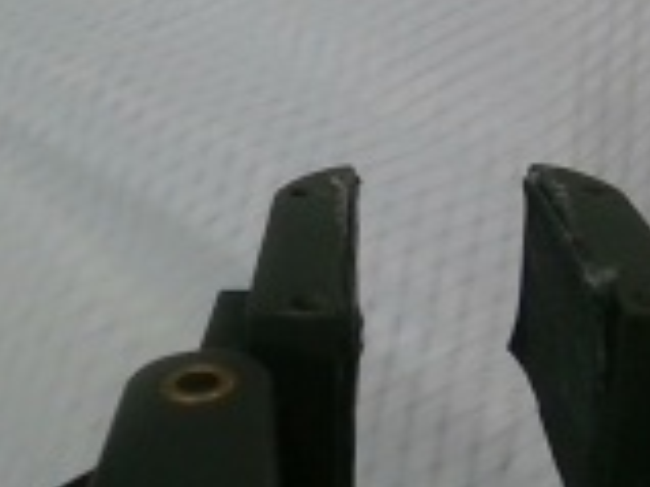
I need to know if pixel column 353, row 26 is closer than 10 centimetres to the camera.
Nope.
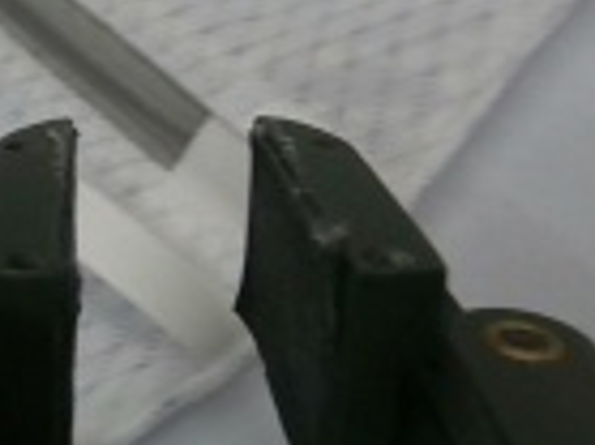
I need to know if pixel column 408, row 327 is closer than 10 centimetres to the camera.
Yep.
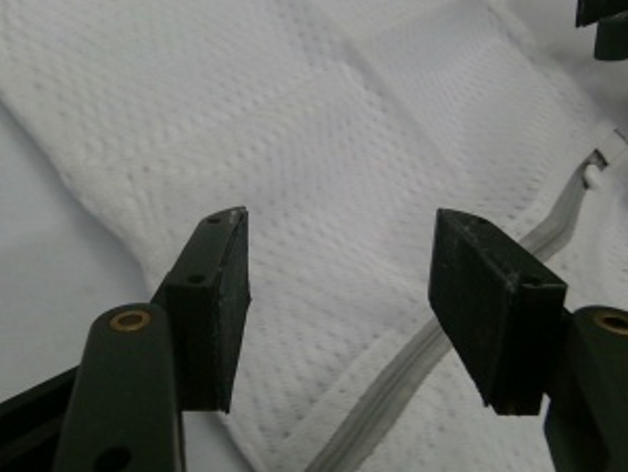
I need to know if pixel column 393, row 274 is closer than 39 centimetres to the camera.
Yep.
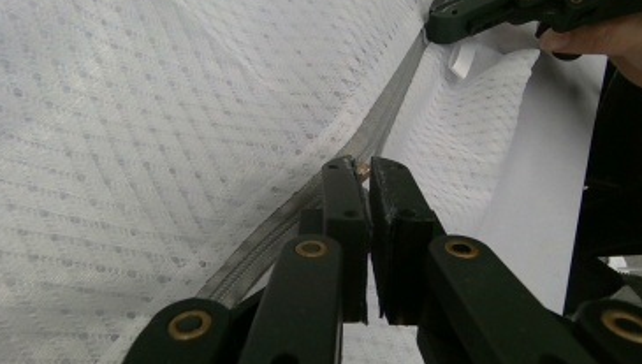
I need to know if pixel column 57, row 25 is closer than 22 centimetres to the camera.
Yep.
